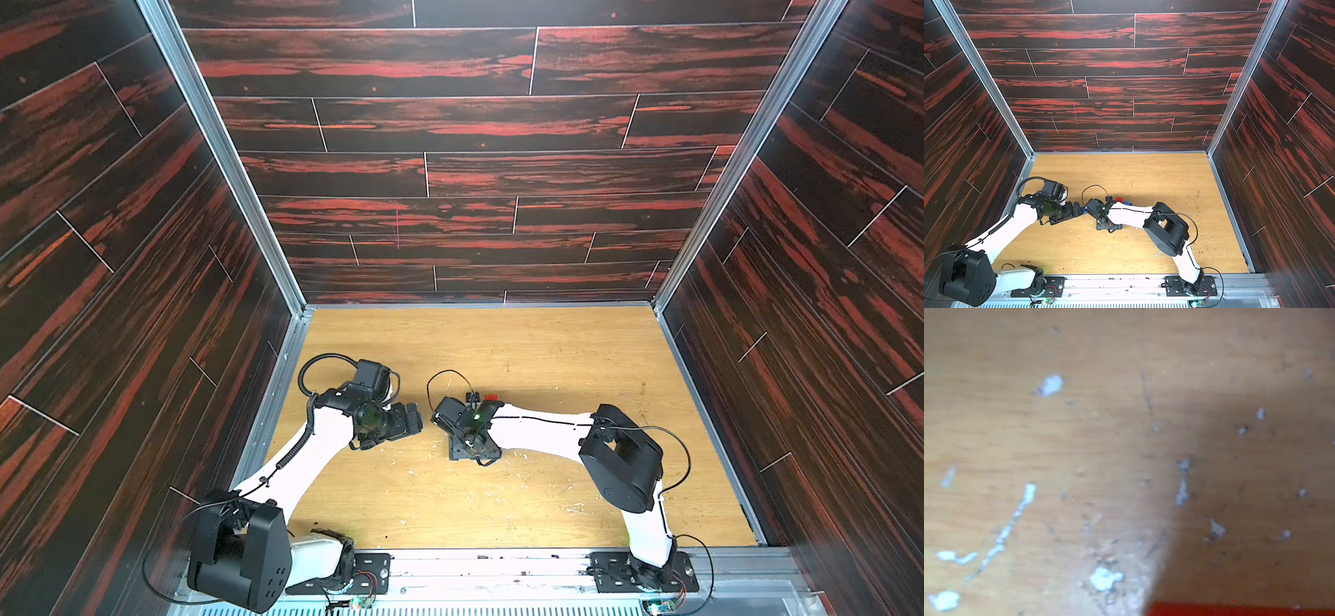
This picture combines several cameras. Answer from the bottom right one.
Input: Estimate the distance from the camera to the table at pixel x=956, y=491.
a: 2.8 in b: 4.7 in c: 1.0 in d: 1.6 in
Output: b
Input: Give me the range from the camera to the spot at x=1132, y=506.
a: 4.0 in b: 2.1 in
Output: a
Input: I'd like the distance from the camera to the spot at x=1073, y=377.
a: 1.5 in b: 2.4 in c: 4.0 in
Output: c
Input: What's the depth to the spot at x=1010, y=392?
a: 10.2 in b: 6.6 in c: 4.3 in d: 15.7 in
Output: c
Input: the depth at the spot at x=1199, y=518?
a: 0.4 in b: 0.8 in c: 3.7 in d: 1.7 in
Output: c
Input: How much distance separates the camera from the spot at x=1043, y=402?
a: 4.2 in b: 12.4 in c: 7.2 in d: 21.5 in
Output: a
